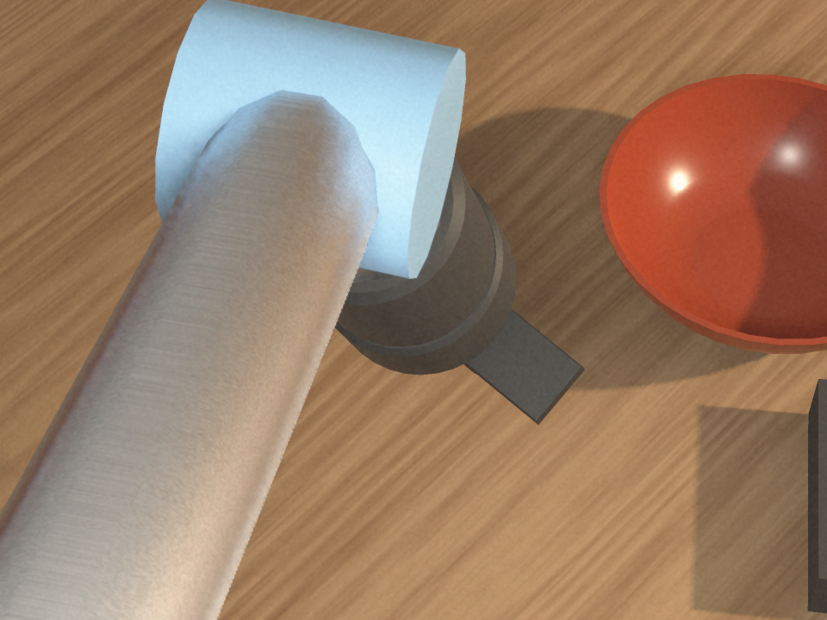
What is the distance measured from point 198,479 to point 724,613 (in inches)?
19.35

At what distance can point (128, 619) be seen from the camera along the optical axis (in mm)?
403

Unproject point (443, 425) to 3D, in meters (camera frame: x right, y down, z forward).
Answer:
(0.012, 0.047, 0.945)

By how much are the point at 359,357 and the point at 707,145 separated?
0.183 meters

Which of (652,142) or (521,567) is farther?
(652,142)

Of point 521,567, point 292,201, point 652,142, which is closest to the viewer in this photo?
point 292,201

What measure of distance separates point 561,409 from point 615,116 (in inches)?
6.42

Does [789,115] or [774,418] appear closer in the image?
[774,418]

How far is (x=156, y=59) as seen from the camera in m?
1.061

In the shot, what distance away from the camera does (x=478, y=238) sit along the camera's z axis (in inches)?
26.96

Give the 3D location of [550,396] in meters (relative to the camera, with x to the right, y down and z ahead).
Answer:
(0.044, 0.028, 0.753)

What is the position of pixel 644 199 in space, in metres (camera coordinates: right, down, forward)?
(0.099, -0.047, 0.997)

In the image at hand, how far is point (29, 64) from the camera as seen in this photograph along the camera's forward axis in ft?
3.470

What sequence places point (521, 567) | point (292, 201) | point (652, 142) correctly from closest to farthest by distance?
point (292, 201) → point (521, 567) → point (652, 142)

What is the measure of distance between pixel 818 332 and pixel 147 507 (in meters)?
0.583

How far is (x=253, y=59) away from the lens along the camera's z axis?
0.566m

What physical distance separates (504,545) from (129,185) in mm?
240

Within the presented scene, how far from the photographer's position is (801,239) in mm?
1003

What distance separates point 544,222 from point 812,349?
0.141m

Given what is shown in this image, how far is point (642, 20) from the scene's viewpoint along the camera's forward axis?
3.559 feet

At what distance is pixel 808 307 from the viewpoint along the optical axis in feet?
3.218

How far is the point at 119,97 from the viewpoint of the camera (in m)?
1.047

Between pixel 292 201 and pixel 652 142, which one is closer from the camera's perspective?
pixel 292 201
